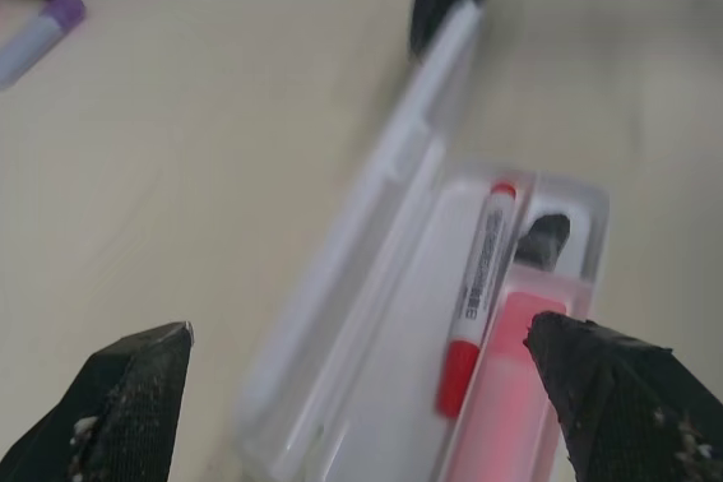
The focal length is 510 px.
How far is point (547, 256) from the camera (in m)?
0.23
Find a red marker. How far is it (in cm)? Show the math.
Position in the image: (472, 311)
Endpoints: (460, 295), (491, 303)
Size in pixels = √((491 - 460)² + (303 - 295)²) = 32 px
True size ≈ 1.4 cm
Distance from the camera = focal length × true size / size in pixels = 510 × 1.4 / 32 = 22.3 cm
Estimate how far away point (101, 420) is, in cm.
6.5
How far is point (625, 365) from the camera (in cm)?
7.3
